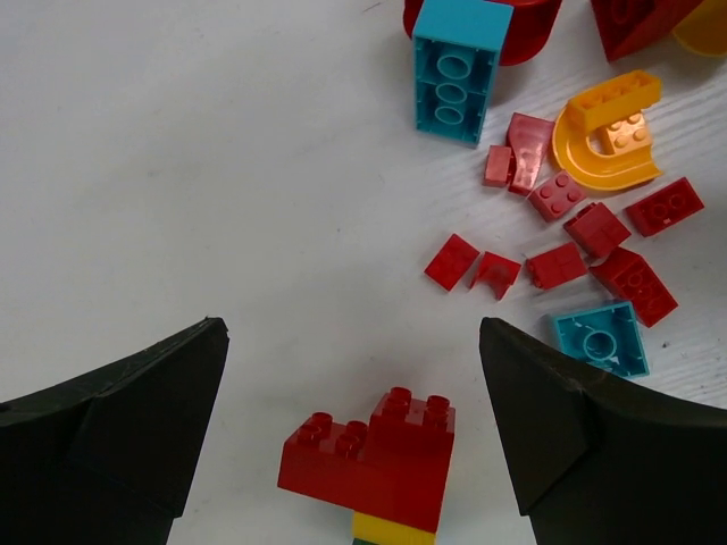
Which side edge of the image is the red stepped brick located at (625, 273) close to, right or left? Right
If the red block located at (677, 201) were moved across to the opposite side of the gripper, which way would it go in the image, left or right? Left
